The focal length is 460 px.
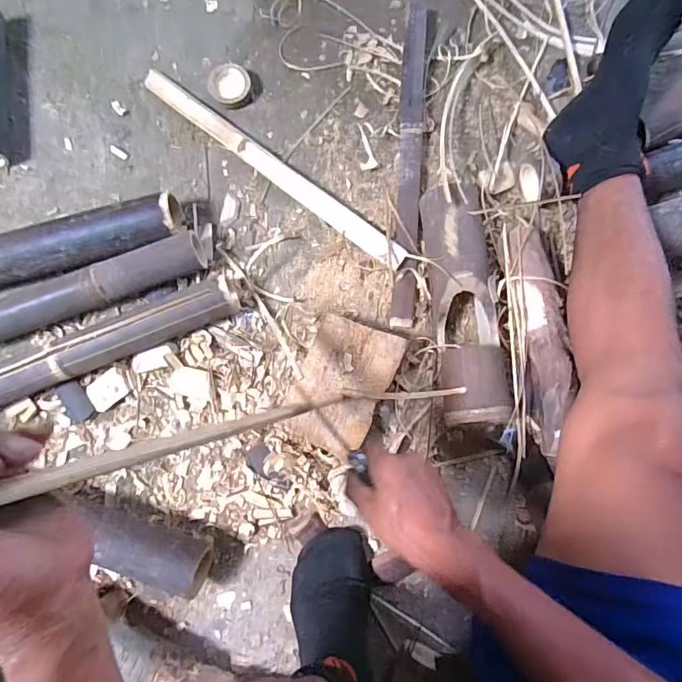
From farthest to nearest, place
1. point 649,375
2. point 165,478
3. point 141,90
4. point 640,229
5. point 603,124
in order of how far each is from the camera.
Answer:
point 141,90, point 165,478, point 603,124, point 640,229, point 649,375

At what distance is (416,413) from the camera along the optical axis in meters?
0.611

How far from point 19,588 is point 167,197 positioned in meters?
0.503

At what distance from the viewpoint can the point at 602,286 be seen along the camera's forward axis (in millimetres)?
507

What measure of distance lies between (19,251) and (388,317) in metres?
0.498

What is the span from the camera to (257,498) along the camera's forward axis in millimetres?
611

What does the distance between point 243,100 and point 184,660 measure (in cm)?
75.0

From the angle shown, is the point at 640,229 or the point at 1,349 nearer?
the point at 640,229

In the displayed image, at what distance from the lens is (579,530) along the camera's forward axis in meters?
0.420

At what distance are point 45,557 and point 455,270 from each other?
1.615 ft

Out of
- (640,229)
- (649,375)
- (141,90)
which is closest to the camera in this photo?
(649,375)

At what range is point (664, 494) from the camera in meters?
0.388

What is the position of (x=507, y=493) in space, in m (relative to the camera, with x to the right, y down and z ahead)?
(0.210, 0.193, 0.580)

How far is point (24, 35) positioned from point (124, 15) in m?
0.158

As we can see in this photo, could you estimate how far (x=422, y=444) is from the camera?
0.605m

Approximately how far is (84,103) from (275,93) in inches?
11.54

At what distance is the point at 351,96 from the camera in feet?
2.258

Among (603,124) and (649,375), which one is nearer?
(649,375)

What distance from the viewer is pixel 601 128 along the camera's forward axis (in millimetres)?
558

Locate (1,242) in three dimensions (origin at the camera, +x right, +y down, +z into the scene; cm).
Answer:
(-45.0, -13.0, 62.5)

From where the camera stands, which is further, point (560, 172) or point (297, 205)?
point (297, 205)

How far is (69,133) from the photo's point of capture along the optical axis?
0.710 m

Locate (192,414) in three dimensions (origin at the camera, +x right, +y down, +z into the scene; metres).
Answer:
(-0.201, 0.100, 0.633)
